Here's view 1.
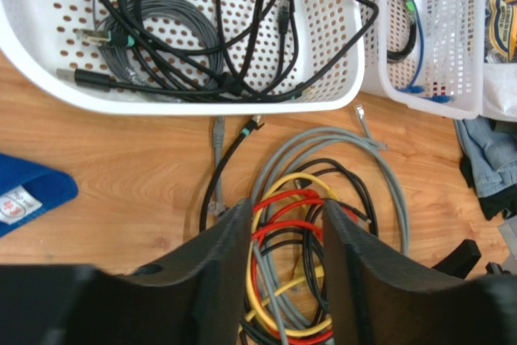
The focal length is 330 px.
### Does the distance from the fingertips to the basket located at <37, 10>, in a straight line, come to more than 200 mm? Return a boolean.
true

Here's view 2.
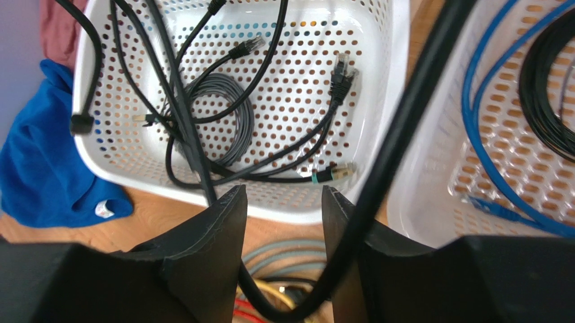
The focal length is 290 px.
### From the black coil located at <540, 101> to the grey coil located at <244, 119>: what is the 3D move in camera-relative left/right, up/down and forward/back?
left by 252 mm, then down by 1 mm, then forward by 101 mm

